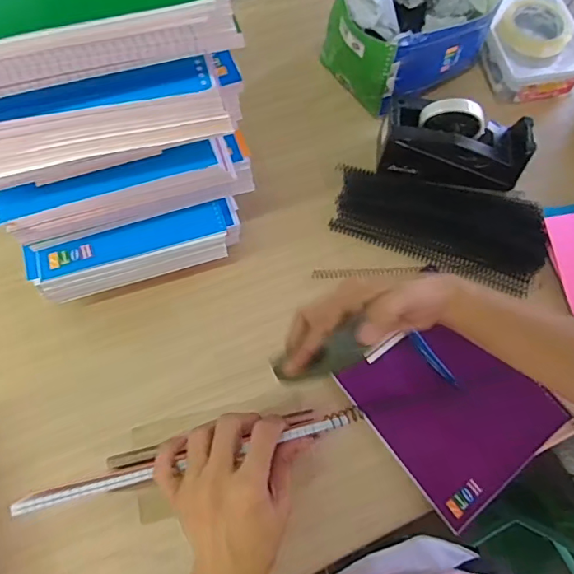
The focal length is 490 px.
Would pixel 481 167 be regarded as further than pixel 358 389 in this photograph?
Yes

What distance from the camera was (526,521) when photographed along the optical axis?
1334 millimetres

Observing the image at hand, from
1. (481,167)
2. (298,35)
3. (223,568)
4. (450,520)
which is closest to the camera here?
(223,568)

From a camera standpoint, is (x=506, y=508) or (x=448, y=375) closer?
(x=448, y=375)

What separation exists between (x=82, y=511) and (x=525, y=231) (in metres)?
0.655

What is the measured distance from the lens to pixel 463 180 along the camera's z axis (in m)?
0.684

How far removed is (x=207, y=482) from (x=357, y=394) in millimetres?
288

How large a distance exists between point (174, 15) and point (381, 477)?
1.671 feet

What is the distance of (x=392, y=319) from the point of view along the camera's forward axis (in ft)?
1.146

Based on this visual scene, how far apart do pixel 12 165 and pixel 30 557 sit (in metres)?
0.427

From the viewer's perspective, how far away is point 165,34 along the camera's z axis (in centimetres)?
30.8

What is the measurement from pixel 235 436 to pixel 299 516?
24.5 centimetres

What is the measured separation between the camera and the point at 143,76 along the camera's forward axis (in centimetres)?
33.2

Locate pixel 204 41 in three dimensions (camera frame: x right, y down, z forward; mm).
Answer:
(-55, -163, 316)

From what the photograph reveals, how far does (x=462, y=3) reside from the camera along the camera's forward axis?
0.727m

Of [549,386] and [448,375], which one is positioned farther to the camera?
[448,375]

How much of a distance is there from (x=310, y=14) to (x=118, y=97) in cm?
55.2

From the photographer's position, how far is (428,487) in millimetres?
571

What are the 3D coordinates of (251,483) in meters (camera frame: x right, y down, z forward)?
(-0.024, 0.133, 0.342)

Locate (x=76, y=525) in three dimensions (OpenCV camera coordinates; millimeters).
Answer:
(-234, 264, 565)

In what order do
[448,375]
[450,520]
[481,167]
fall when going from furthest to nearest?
[481,167] > [448,375] > [450,520]

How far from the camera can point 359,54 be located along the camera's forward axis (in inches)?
26.25

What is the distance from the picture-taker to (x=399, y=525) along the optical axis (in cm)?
55.9
